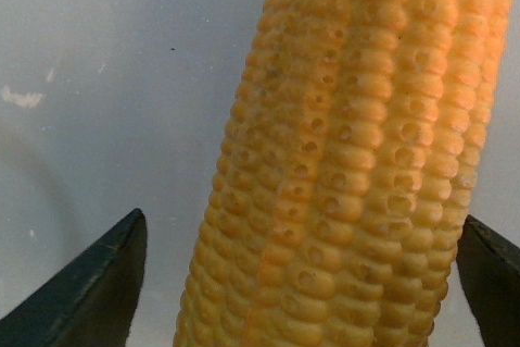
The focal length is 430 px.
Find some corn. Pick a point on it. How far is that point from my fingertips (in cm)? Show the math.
Where the fingertips would meet: at (299, 228), depth: about 10.0 cm
Corn: at (331, 228), depth: about 6.8 cm
Forward = object depth - fingertip depth = 6.8 - 10.0 = -3.2 cm
Right of the fingertips: about 0.3 cm
Down from the fingertips: about -0.7 cm
Total distance = sqrt(forward^2 + right^2 + down^2) = sqrt((-3.2)^2 + 0.3^2 + (-0.7)^2) = 3.3 cm
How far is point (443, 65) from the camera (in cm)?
6.7
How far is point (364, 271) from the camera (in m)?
0.068
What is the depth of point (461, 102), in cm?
6.9
